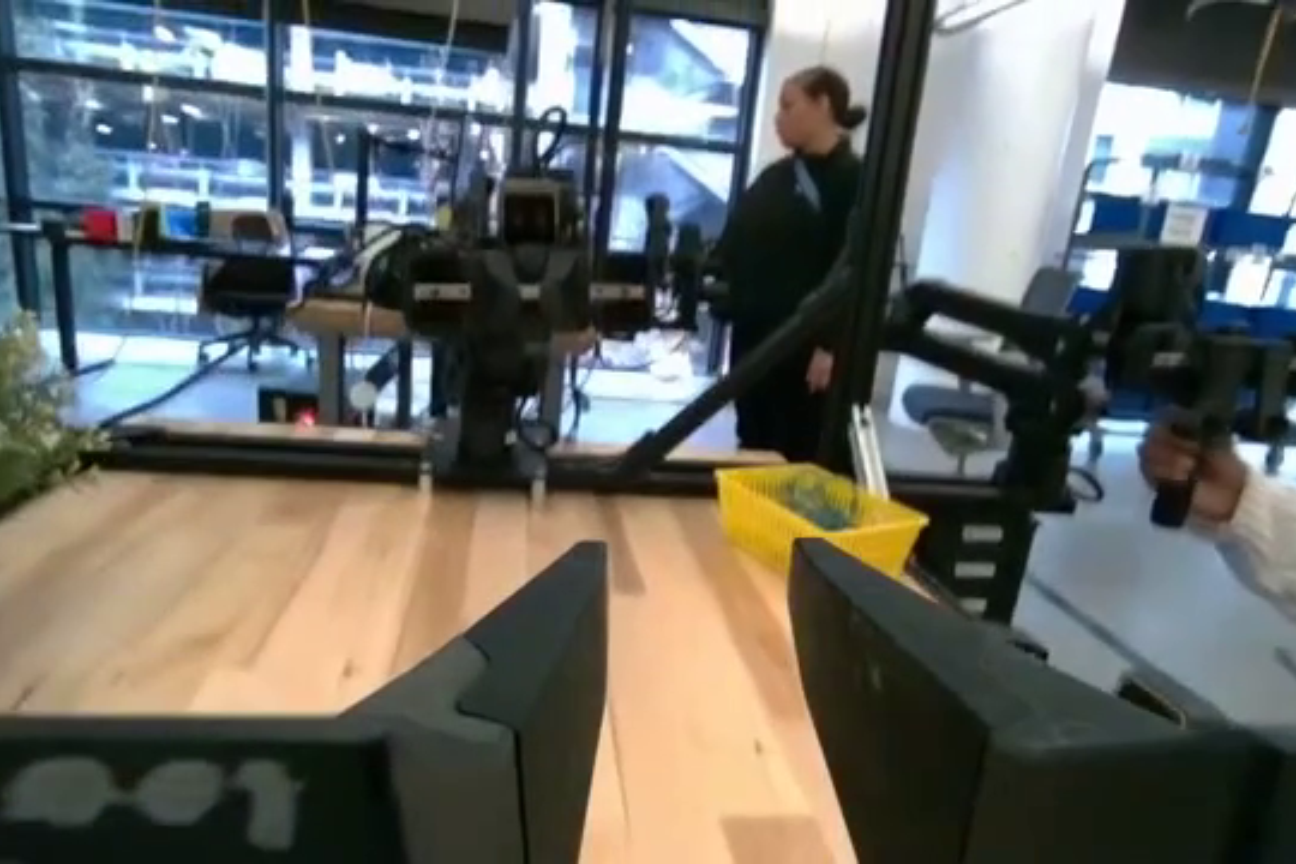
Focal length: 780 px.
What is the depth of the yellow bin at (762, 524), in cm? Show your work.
True size ≈ 17.0 cm
Opposite edges: (721, 515), (925, 523)
Apparent size = √((925 − 721)² + (523 − 515)²) = 204 px
Distance from the camera = focal length × true size / apparent size = 780 × 17.0 / 204 = 65.0 cm
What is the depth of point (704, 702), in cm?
45.0
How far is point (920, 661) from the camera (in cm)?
7.0
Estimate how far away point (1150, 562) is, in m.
2.88
